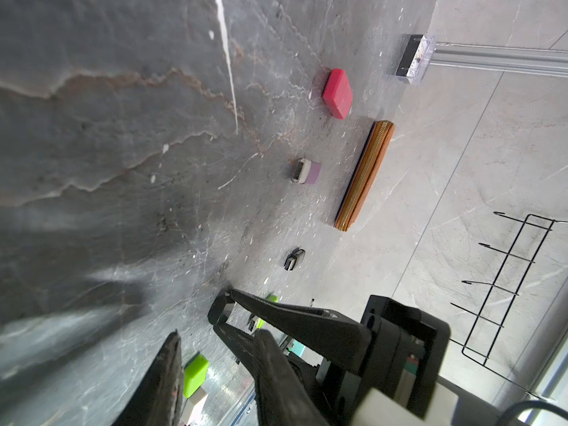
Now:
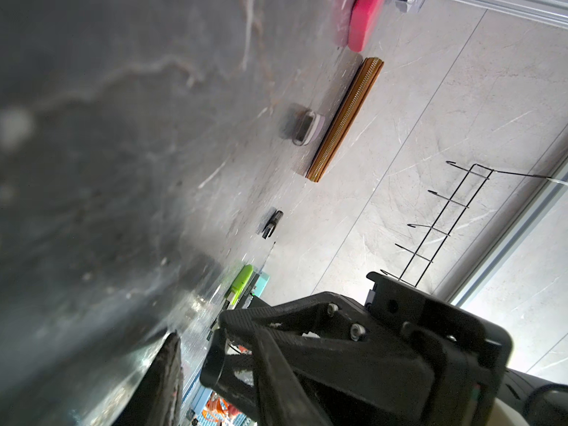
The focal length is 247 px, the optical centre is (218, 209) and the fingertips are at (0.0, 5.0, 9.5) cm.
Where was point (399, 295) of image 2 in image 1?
[376, 303]
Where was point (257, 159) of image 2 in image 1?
[258, 185]
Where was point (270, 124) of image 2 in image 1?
[263, 163]
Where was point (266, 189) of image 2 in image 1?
[275, 215]
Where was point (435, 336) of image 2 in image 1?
[383, 319]
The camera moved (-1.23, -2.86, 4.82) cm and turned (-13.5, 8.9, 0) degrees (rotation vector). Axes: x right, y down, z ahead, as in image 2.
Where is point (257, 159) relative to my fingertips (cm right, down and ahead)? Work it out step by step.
Same point in image 1: (258, 185)
Lens distortion: small
With the camera's turn undone = (258, 185) rotated by (13.5, -8.9, 0) degrees = (220, 124)
Shift in x = 220 - 257 = -37 px
Pixels from centre = 220 - 218 = 2 px
Depth = (focal length * move right - pixels from centre * move ahead) / shift = (247 * (-1.23) - 2 * 4.82) / (-37) = (-303.81 - 9.64) / (-37) = -313.45 / (-37) = 8.5 cm
Right of the camera = (x - centre x) * depth / focal length = (257 - 218) * 8.5 / 247 = 1.3 cm
Down from the camera = (y - centre y) * depth / focal length = (159 - 209) * 8.5 / 247 = -1.7 cm
From the fingertips = (right, down, depth) - fingertips = (1.3, -1.7, 8.5) - (0.0, 5.0, 9.5) = (1.3, -6.7, -1.0) cm
If I closed now, would that point be between the fingertips? no
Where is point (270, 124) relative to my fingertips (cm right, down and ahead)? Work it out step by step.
Same point in image 1: (263, 163)
Lens distortion: small
With the camera's turn undone = (263, 163) rotated by (13.5, -8.9, 0) degrees = (226, 100)
Shift in x = 226 - 270 = -44 px
Pixels from centre = 226 - 218 = 8 px
Depth = (focal length * move right - pixels from centre * move ahead) / shift = (247 * (-1.23) - 8 * 4.82) / (-44) = (-303.81 - 38.56) / (-44) = -342.37 / (-44) = 7.8 cm
Right of the camera ~ 1.7 cm
Down from the camera ~ -2.5 cm
From the fingertips = (right, down, depth) - fingertips = (1.7, -2.5, 7.8) - (0.0, 5.0, 9.5) = (1.7, -7.5, -1.7) cm
If I closed now, would that point be between the fingertips? no
